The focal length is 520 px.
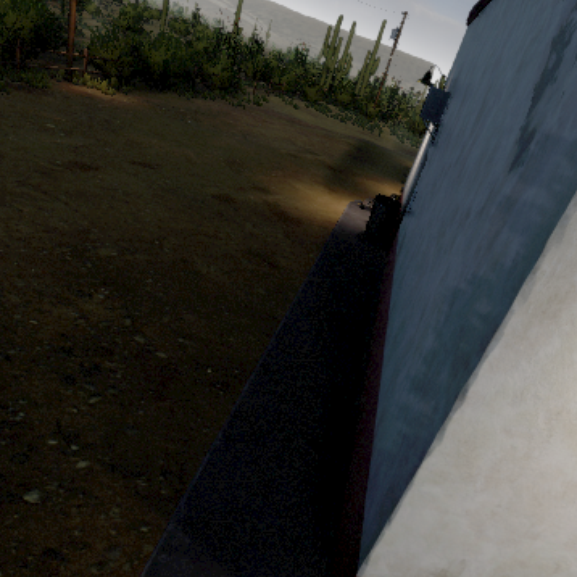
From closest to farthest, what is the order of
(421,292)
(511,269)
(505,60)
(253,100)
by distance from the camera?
(511,269) → (421,292) → (505,60) → (253,100)

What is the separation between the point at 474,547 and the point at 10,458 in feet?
11.5

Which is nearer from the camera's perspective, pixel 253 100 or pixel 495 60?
pixel 495 60

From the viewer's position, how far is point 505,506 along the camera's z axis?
2.49m

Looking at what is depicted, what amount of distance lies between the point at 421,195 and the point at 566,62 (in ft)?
18.6

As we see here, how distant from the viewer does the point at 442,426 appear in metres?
2.42

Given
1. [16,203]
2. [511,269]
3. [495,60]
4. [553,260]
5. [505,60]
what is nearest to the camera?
[553,260]

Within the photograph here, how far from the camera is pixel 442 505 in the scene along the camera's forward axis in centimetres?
257

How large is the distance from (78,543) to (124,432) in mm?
1219

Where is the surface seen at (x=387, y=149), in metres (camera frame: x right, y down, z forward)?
(5.58, -7.40, 29.84)

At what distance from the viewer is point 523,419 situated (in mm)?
2301

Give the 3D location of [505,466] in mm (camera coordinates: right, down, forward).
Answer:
(1093, 895, 2405)

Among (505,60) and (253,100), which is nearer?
(505,60)

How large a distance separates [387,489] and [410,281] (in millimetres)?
3185

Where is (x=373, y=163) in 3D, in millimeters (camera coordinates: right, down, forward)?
(3635, -5025, 22619)

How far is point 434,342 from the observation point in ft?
11.0

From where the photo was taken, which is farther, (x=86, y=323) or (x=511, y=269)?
(x=86, y=323)

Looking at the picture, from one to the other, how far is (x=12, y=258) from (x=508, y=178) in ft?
19.7

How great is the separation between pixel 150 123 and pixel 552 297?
51.5 ft

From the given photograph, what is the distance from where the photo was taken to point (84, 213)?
8664 millimetres

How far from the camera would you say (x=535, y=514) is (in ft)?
8.08

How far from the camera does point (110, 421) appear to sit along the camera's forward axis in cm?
470

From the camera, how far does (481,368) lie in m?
2.26
